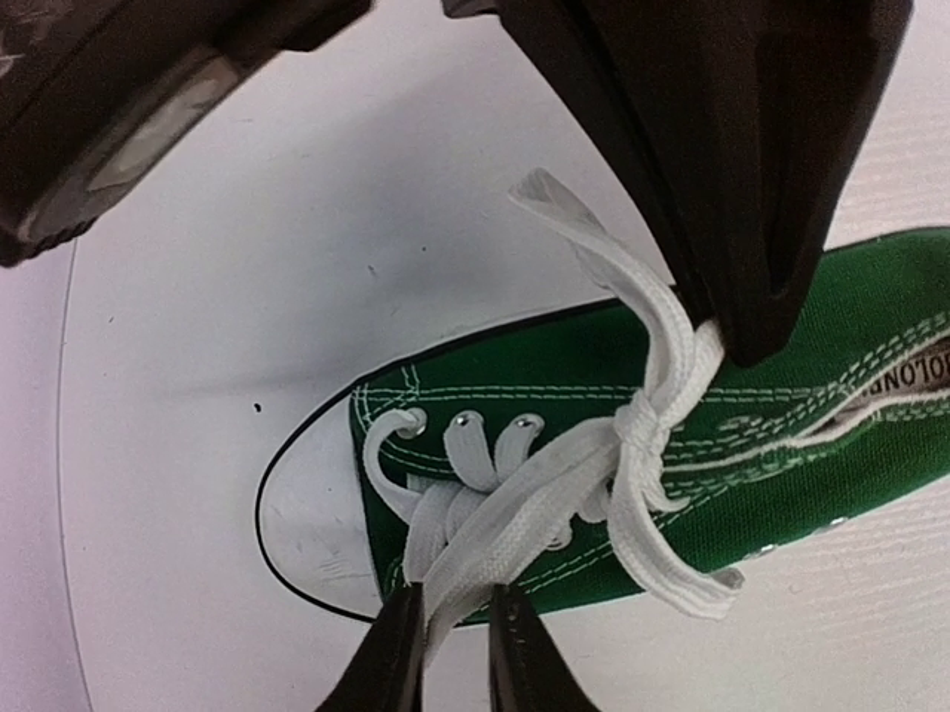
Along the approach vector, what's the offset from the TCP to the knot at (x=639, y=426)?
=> Roughly 0.5 cm ahead of the tips.
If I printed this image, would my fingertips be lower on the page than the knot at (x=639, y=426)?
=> Yes.
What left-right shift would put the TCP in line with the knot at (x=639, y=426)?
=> It's 2.9 cm to the right.
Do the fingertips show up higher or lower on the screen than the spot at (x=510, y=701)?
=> In the picture, the fingertips appear higher than the spot at (x=510, y=701).
